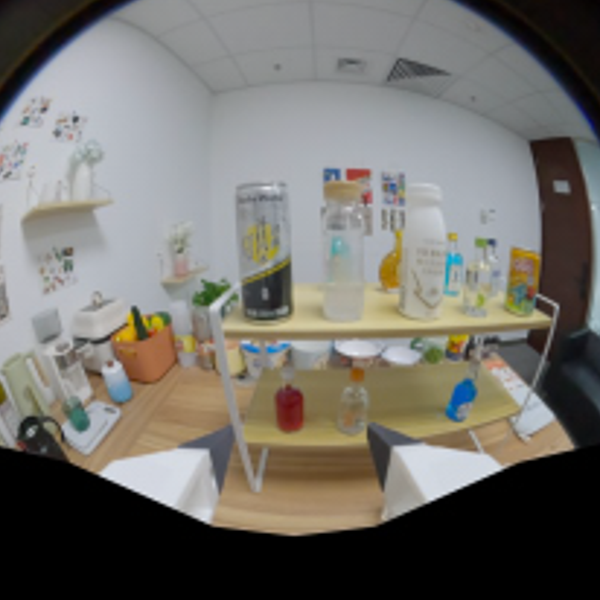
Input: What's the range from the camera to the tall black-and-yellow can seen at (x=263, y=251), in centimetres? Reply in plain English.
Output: It's roughly 23.9 centimeters from the lens.
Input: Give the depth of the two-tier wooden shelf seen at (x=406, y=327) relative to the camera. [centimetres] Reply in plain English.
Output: Close to 24.6 centimeters.
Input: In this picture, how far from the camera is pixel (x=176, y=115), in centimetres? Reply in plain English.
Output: 119.2 centimeters.
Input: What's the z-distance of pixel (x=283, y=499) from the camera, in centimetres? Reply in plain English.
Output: The depth is 34.1 centimeters.
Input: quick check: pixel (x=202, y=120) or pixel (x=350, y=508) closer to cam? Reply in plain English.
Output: Pixel (x=350, y=508) is nearer the lens.
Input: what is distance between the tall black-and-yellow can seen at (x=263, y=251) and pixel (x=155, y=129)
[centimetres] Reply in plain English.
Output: Just about 146.5 centimeters.
